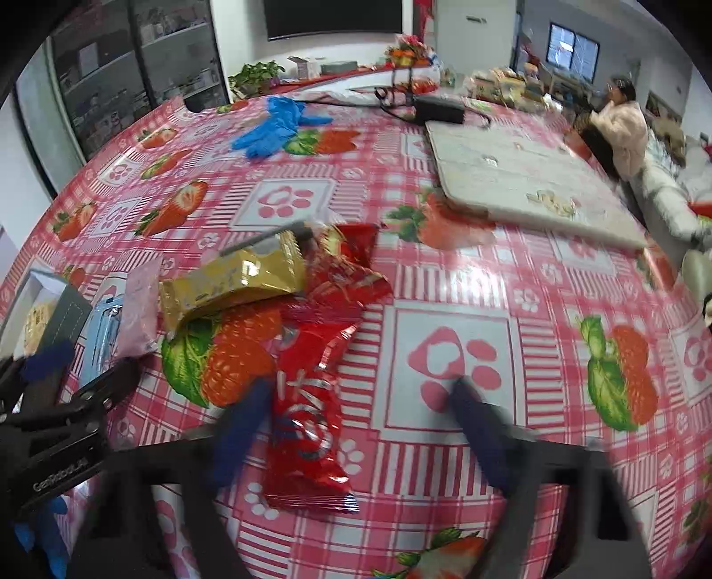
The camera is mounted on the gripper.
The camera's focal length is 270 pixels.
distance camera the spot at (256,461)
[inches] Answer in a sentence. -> Along the camera's viewing axis, the spot at (256,461) is 4.0 inches out.
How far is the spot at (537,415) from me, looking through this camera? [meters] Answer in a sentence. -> Measured from the camera, the spot at (537,415) is 0.108 meters away.
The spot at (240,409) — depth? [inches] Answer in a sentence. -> Relative to the camera, the spot at (240,409) sits at a depth of 3.4 inches.
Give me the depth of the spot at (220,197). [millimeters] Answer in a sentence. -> The spot at (220,197) has a depth from the camera of 215 millimeters.
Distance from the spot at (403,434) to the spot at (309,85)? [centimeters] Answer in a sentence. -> Taking depth into account, the spot at (309,85) and the spot at (403,434) are 221.1 centimeters apart.
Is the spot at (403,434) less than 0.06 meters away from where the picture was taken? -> No
